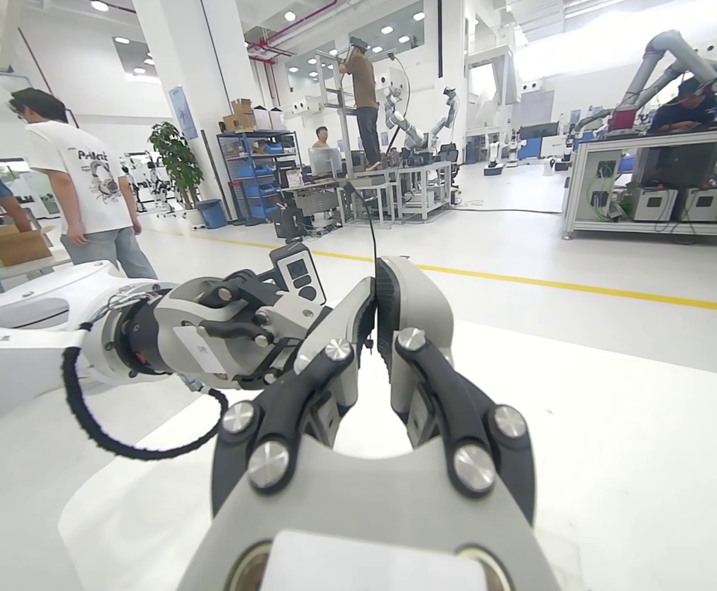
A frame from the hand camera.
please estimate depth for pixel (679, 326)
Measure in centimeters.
I'd say 139.7 centimeters.
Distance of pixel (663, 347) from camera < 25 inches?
no
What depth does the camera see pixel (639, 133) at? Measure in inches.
Depth: 85.9 inches.
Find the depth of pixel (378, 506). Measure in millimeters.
I'd say 57 millimeters.
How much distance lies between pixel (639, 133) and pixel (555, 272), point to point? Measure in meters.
Just about 1.580 meters.
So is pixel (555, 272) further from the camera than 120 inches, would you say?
no
